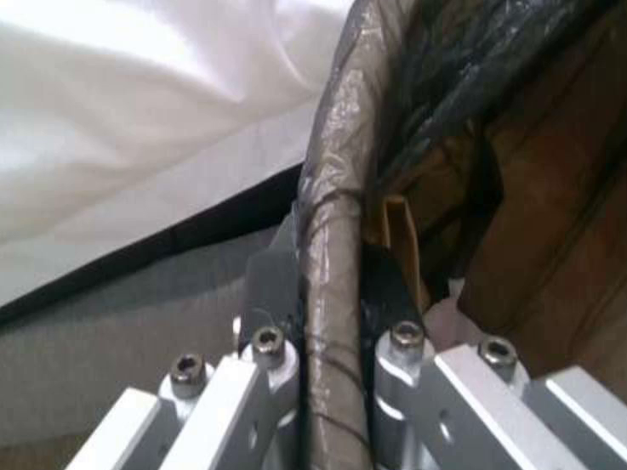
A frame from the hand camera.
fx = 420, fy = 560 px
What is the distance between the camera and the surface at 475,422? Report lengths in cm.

7.6 cm.

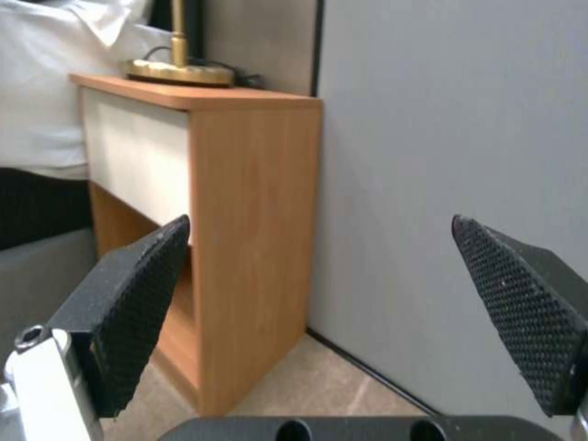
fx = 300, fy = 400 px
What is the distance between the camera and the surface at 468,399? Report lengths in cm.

55.5 cm.

